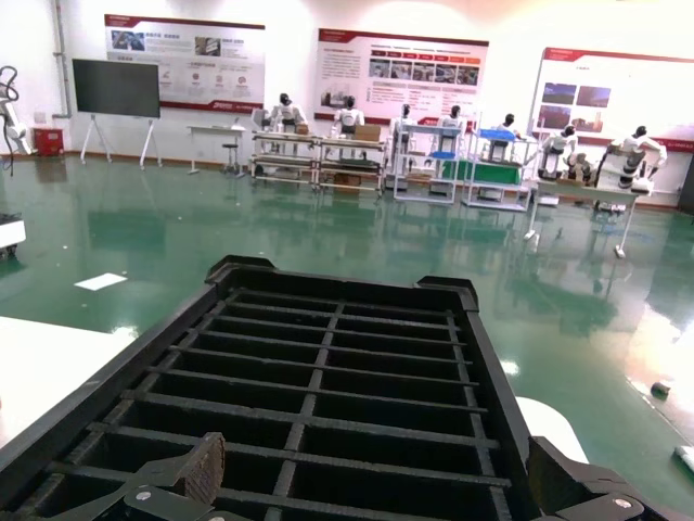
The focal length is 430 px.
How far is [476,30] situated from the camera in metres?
6.22

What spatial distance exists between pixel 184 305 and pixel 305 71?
6836 millimetres

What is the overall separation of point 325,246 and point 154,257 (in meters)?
1.45

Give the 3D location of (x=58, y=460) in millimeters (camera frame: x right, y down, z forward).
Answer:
(-192, 130, 276)

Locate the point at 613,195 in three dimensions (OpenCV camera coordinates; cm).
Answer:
(256.5, -65.5, 409.3)

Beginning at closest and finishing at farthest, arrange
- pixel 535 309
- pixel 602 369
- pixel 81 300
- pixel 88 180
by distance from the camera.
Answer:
pixel 602 369 < pixel 81 300 < pixel 535 309 < pixel 88 180

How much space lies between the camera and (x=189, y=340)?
43.7 cm

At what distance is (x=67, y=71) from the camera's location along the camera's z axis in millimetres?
6716

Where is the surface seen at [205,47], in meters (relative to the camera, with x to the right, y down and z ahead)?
(-2.247, -3.375, 6.586)

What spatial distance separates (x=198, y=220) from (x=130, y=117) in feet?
12.07

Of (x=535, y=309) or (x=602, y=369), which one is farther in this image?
(x=535, y=309)

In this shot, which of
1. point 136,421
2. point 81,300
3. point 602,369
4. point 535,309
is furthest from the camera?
point 535,309

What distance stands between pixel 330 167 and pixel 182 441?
20.650ft

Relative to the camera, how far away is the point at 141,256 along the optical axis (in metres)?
3.21

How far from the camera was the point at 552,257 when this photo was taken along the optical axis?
4.28 metres

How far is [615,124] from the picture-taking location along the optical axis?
629.7 centimetres

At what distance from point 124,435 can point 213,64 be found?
7.39 meters

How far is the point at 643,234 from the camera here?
565.5cm

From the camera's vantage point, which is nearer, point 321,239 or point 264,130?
point 321,239

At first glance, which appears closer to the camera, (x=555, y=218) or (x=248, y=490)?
(x=248, y=490)

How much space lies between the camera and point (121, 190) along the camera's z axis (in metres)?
5.42

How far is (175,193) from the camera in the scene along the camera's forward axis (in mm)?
5513

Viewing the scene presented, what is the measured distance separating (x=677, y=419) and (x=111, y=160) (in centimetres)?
813.8
